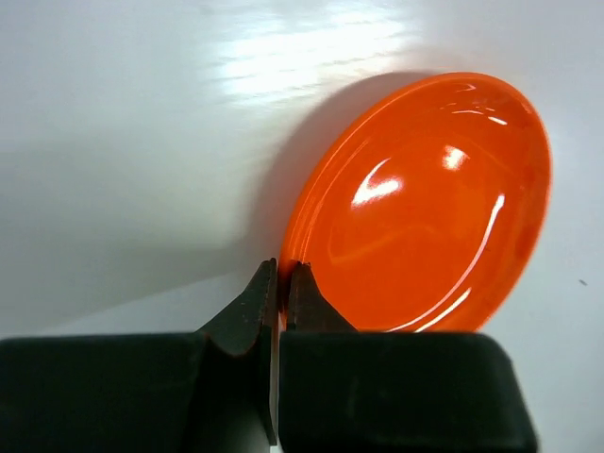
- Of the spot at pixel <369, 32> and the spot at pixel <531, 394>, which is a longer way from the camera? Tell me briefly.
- The spot at pixel <531, 394> is the farther one.
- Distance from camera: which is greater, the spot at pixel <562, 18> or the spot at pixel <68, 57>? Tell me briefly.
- The spot at pixel <562, 18>, it's more distant.
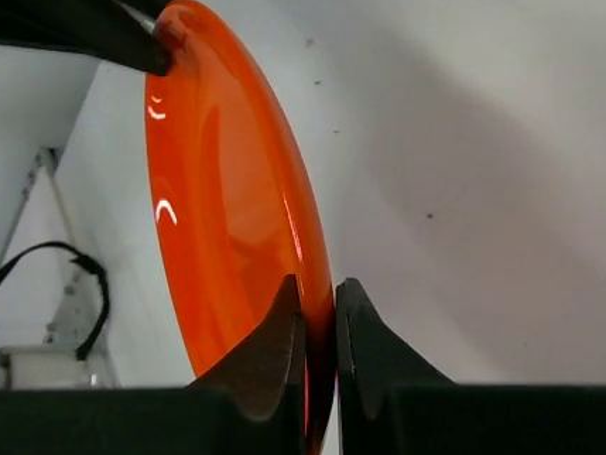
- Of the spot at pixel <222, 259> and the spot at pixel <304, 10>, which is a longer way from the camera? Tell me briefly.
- The spot at pixel <304, 10> is the farther one.
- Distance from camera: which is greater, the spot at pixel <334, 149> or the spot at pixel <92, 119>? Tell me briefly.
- The spot at pixel <92, 119>, it's more distant.
